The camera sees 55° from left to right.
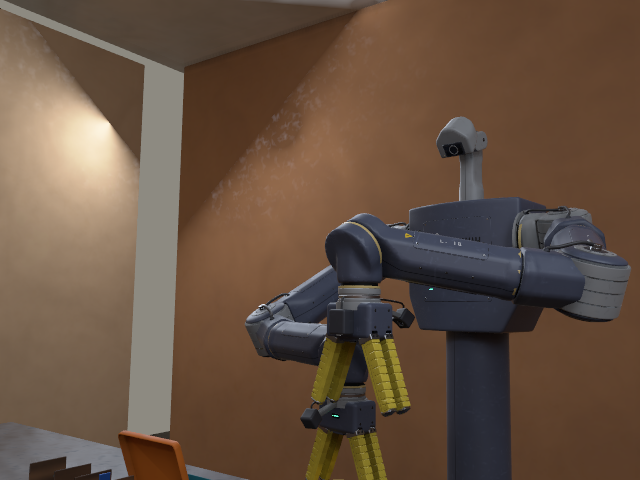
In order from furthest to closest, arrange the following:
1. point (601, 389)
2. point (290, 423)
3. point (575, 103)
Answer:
point (290, 423), point (575, 103), point (601, 389)

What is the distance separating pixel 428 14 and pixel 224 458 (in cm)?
291.8

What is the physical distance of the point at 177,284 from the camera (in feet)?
14.119

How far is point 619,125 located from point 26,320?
3.131m

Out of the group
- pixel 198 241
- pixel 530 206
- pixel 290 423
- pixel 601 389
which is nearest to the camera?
pixel 530 206

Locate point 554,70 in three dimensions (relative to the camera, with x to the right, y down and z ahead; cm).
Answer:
(109.9, -79.5, 287.1)

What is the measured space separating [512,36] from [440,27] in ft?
1.350

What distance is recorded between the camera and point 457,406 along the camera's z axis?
4.718 feet

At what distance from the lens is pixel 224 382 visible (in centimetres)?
394.3

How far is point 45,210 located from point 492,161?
2.453 meters

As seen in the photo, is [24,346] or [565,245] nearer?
[565,245]

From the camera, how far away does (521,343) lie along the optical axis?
284.0 cm

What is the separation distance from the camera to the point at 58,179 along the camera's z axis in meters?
3.537

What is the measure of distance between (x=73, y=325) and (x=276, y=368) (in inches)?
47.72

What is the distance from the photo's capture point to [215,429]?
395.1 cm

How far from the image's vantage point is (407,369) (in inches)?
125.04

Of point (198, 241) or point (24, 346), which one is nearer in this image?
point (24, 346)

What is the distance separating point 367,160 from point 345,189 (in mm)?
211

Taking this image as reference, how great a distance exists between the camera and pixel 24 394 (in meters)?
3.313

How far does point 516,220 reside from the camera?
53.39 inches

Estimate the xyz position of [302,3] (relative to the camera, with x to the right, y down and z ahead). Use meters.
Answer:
(-0.101, -1.360, 3.522)

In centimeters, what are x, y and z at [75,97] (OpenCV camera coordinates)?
(-145.8, -85.0, 365.3)
